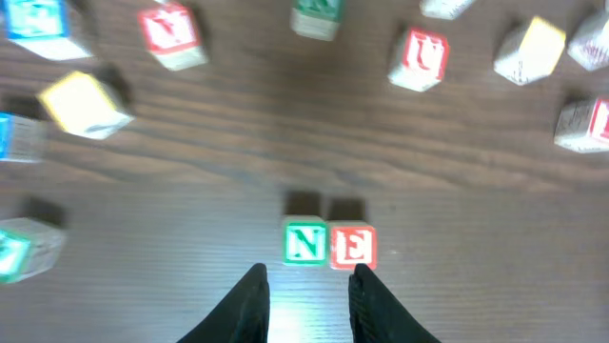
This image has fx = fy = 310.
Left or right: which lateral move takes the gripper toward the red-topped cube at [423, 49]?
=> right
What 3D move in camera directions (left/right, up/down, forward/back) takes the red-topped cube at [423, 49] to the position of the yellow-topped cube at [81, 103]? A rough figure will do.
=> left 0.23 m, down 0.04 m, back 0.03 m
